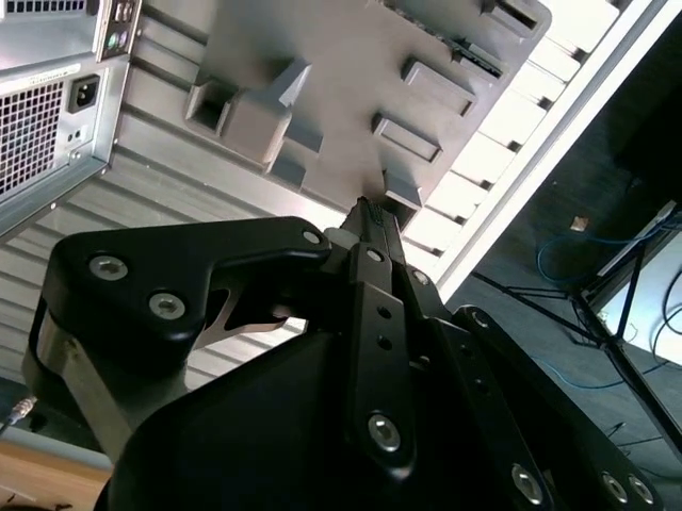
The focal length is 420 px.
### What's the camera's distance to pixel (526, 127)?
About 13.6in from the camera.

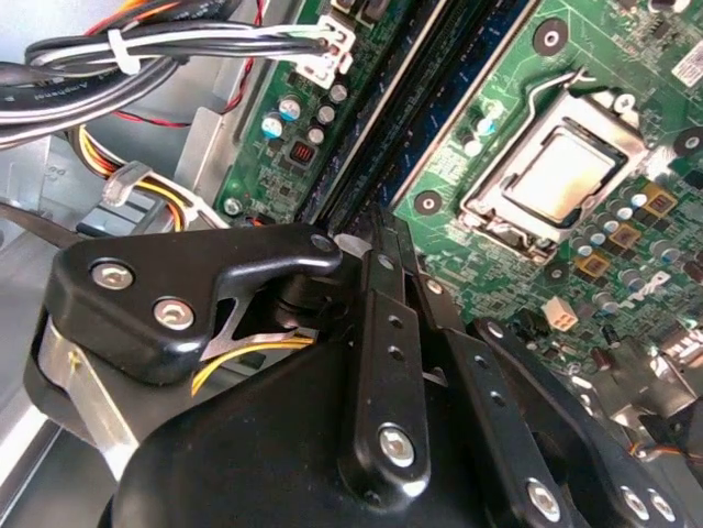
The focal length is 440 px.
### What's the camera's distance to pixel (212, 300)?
About 3.1in from the camera.

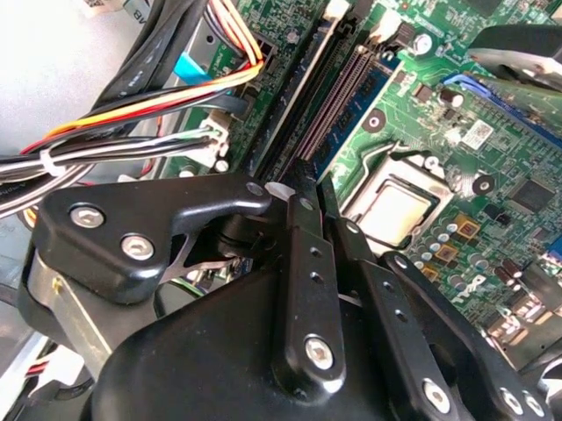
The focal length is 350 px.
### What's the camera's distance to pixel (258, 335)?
About 2.8in from the camera.

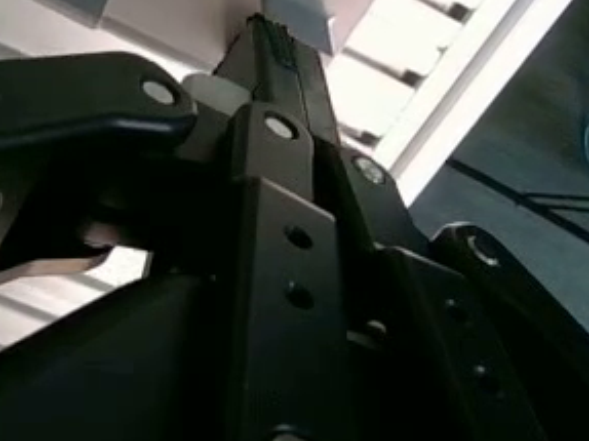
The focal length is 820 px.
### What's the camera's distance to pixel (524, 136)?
About 55.9in from the camera.

